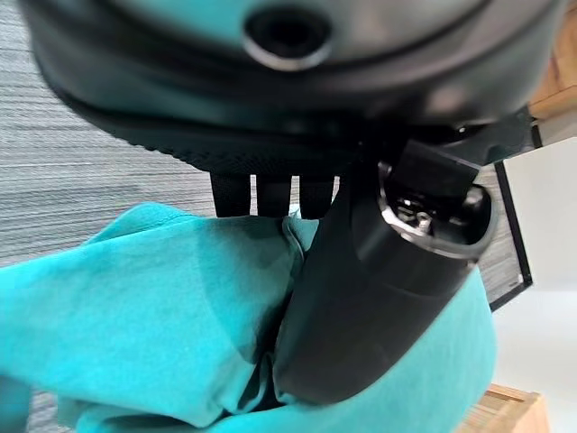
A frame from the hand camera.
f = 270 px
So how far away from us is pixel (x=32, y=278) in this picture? I'd say 3.7in.
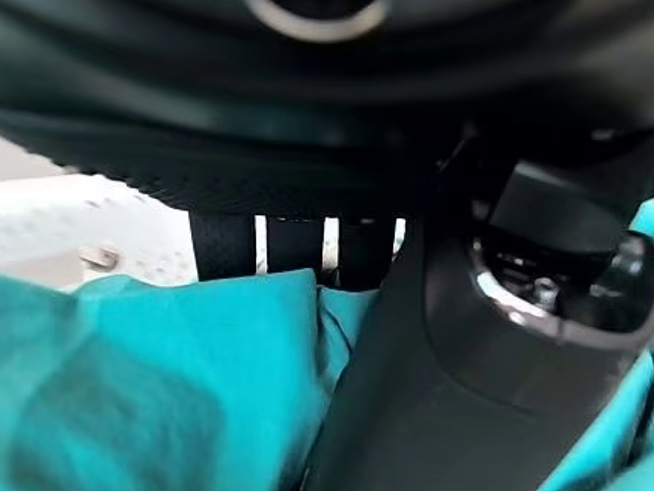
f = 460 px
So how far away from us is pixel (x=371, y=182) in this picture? I'd say 2.7in.
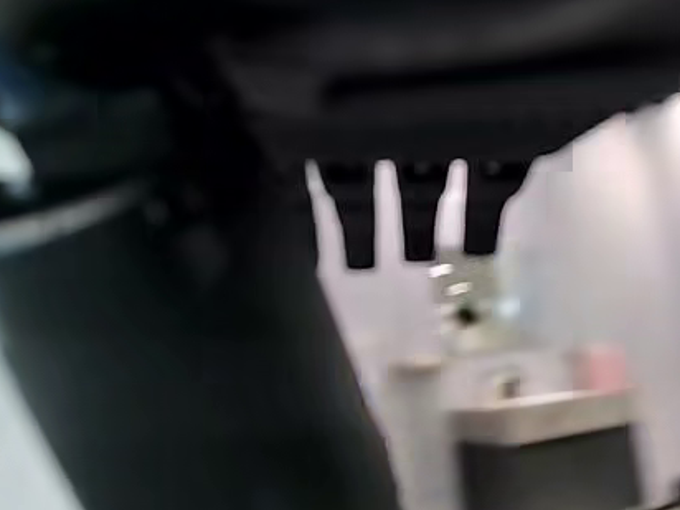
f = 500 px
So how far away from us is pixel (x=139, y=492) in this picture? I'd say 2.8in.
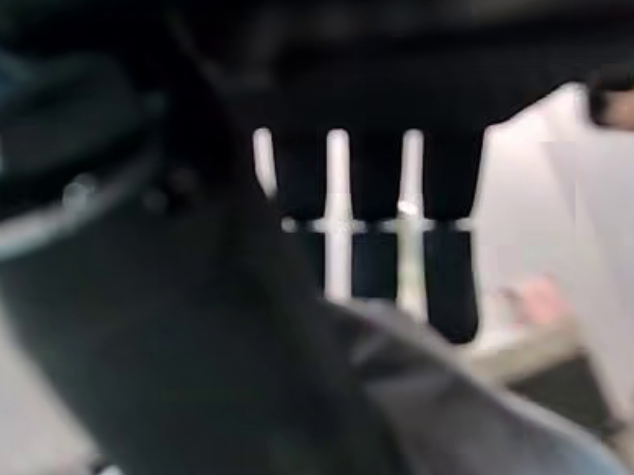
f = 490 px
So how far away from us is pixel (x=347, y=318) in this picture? I'd say 3.7in.
